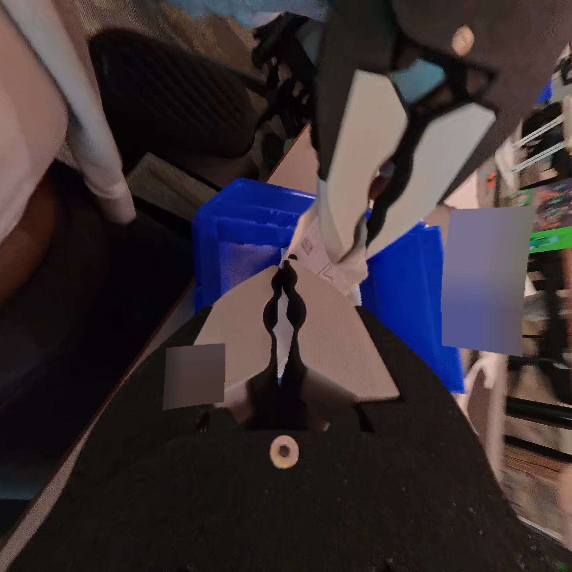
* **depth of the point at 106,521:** 0.04 metres
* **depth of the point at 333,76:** 0.09 metres
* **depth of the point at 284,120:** 1.01 metres
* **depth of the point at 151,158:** 0.89 metres
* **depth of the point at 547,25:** 0.08 metres
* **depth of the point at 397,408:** 0.06 metres
